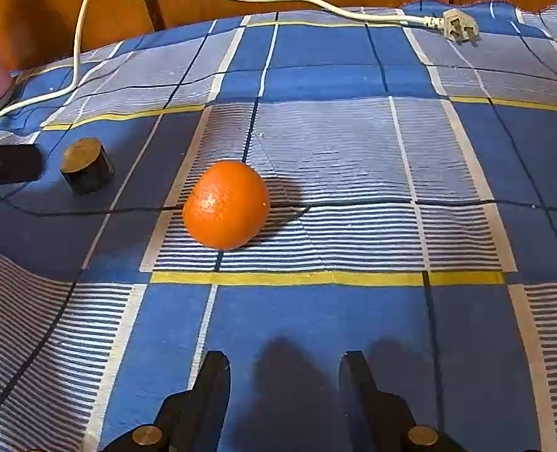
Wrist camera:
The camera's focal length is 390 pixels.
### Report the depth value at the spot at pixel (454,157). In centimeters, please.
roughly 20.9 centimeters

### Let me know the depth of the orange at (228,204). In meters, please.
roughly 0.163 meters

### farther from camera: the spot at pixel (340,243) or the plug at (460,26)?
the plug at (460,26)

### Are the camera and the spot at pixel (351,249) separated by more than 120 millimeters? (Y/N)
Y

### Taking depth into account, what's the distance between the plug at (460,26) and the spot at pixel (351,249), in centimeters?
roughly 28.7 centimeters

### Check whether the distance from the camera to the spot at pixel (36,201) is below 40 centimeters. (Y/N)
Y

